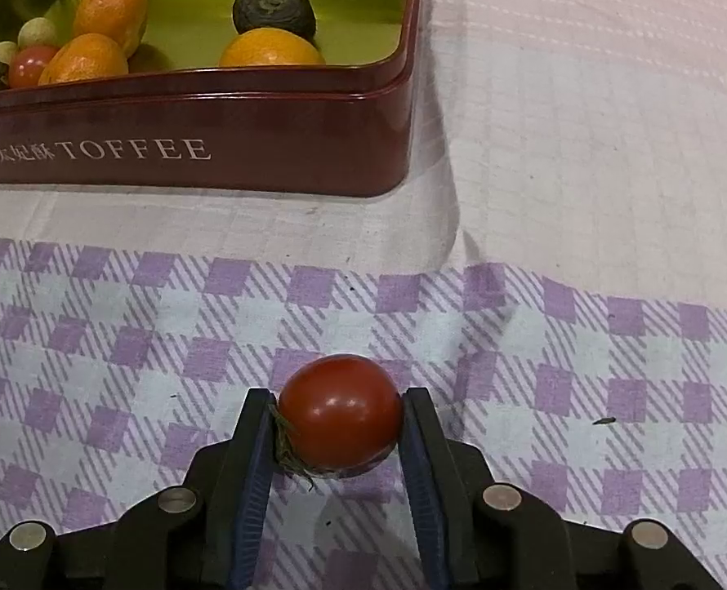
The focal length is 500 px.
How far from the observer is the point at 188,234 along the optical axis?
0.157m

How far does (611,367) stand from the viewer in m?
0.133

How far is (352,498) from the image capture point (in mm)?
120

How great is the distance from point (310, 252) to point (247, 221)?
25 mm

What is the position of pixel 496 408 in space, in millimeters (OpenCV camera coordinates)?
(32, 28, 118)

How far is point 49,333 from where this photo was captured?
0.468 ft

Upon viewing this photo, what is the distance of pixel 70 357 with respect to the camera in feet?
0.456

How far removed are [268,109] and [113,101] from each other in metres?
0.049

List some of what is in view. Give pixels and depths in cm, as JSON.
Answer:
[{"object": "tomato", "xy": [341, 413], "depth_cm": 10.8}]

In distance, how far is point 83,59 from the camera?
0.155 metres

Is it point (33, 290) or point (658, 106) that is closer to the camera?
point (33, 290)

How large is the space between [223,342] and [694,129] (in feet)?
0.667

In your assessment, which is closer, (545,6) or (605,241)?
(605,241)

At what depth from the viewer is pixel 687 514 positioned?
0.112 m

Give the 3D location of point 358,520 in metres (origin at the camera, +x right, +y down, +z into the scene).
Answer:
(-0.001, 0.057, 0.118)

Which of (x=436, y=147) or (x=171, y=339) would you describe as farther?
(x=436, y=147)

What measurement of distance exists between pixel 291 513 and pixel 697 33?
299 mm

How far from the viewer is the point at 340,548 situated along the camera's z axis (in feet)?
0.376
